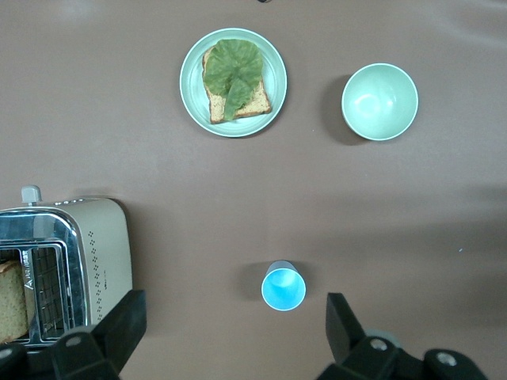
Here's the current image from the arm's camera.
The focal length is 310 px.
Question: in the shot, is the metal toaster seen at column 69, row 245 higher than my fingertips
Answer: yes

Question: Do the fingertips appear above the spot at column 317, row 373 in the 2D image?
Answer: yes

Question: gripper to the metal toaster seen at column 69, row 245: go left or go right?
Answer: left

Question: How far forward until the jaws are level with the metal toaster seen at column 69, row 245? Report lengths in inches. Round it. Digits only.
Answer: 11

